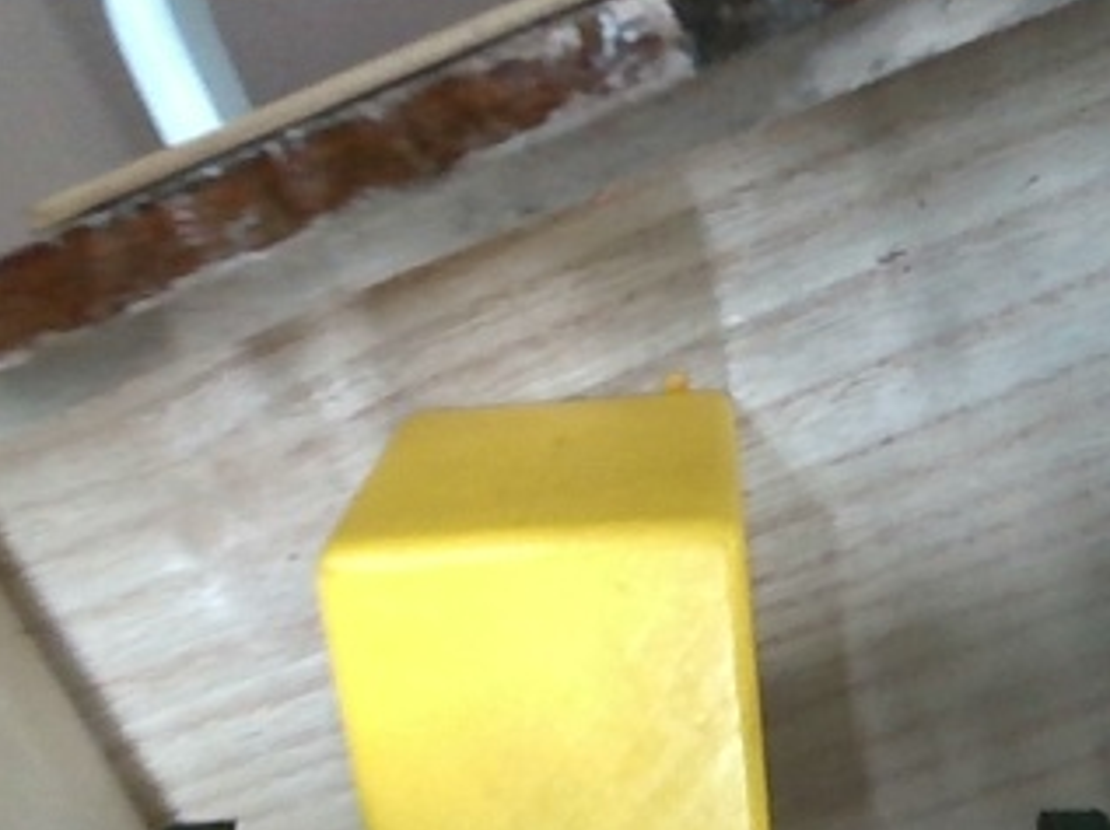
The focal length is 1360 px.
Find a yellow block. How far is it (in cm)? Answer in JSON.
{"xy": [530, 583], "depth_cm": 15.4}
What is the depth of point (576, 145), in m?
0.133
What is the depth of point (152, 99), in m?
0.155
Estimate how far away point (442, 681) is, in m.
0.156
